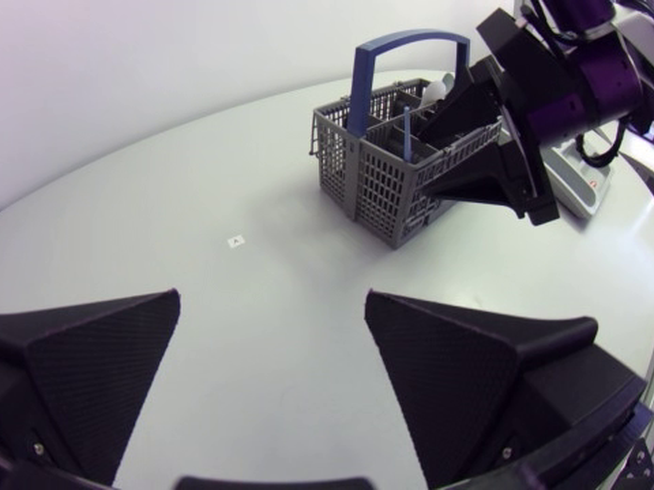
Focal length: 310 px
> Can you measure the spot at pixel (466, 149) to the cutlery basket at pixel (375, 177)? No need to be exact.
~11 cm
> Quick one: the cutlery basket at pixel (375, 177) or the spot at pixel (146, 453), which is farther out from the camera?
The cutlery basket at pixel (375, 177)
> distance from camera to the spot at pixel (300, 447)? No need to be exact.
~22 cm
